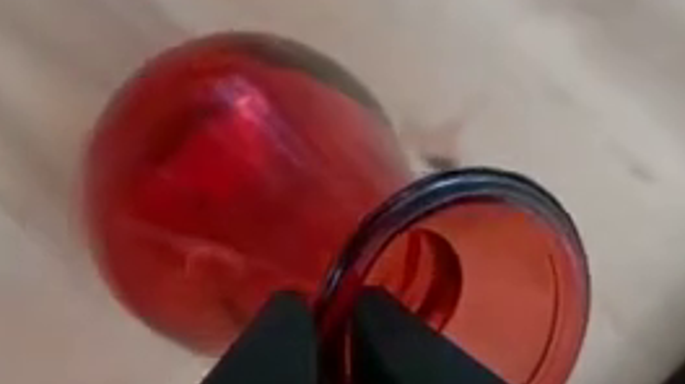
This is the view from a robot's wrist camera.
How far is the point at x=574, y=177 from the point at x=393, y=79?
[A] 55 millimeters
[B] 98 millimeters

[A] 55 millimeters

Would you say the point at x=574, y=177 lies more than 140 millimeters from where the camera is?
[A] No
[B] Yes

[B] Yes

What's the depth of the point at x=393, y=79 in this frame?
[A] 33 millimeters
[B] 115 millimeters
[C] 62 millimeters
[D] 212 millimeters

[D] 212 millimeters

